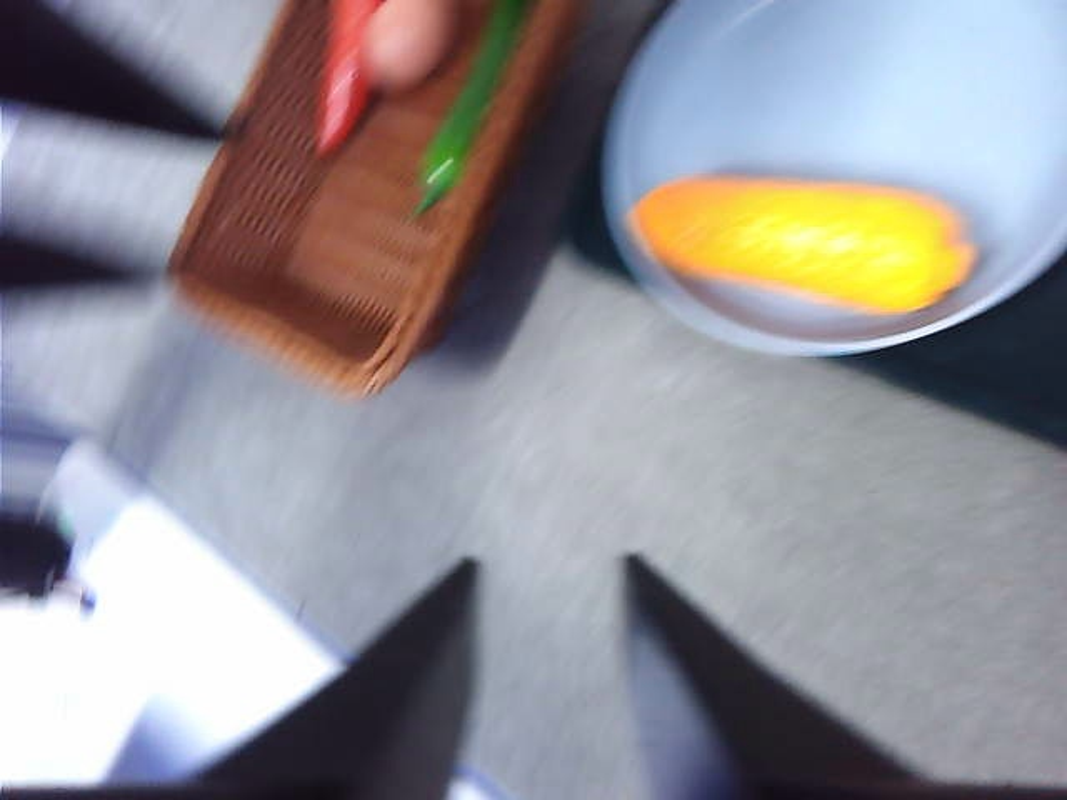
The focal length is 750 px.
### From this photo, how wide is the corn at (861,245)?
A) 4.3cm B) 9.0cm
A

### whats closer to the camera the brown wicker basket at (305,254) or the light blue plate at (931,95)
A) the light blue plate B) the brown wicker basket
A

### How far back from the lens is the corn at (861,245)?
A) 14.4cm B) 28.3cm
B

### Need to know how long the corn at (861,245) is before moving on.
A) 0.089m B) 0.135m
B

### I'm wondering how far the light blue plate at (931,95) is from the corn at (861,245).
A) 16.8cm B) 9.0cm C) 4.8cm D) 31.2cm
B

